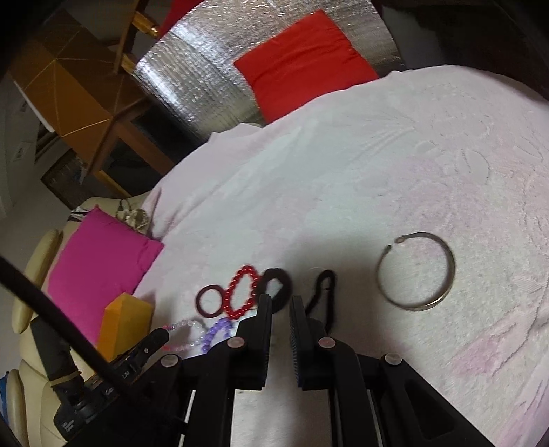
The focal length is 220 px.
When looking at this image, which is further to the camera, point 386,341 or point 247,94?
point 247,94

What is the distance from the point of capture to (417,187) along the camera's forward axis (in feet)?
0.572

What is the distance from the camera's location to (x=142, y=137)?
2.489 ft

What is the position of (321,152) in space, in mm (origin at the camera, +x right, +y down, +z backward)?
(71, -109, -312)

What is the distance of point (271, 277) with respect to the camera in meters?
0.215

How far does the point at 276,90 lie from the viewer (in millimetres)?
613

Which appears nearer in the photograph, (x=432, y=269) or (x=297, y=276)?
(x=432, y=269)

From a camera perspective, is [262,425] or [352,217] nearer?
[262,425]

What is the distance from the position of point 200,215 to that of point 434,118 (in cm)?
48.3

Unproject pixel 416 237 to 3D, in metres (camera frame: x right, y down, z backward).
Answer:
(0.116, 0.009, -0.148)

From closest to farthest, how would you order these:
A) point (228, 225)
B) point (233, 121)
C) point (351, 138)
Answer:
point (351, 138) < point (228, 225) < point (233, 121)

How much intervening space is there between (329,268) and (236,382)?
0.139 metres

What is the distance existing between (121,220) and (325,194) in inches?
28.80

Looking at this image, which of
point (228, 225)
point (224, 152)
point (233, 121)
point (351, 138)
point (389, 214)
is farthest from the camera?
point (233, 121)

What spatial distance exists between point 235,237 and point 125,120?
84.0 centimetres

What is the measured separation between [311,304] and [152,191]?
73.5 cm

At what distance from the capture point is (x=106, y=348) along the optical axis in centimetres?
32.9

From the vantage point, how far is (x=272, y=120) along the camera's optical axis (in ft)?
2.103

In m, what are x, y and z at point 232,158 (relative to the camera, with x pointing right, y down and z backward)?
(-0.103, -0.162, -0.511)

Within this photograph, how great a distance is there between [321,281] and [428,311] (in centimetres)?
9.6

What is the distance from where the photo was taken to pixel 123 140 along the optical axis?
725 millimetres

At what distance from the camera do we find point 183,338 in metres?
0.245

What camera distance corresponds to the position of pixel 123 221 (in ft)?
2.115
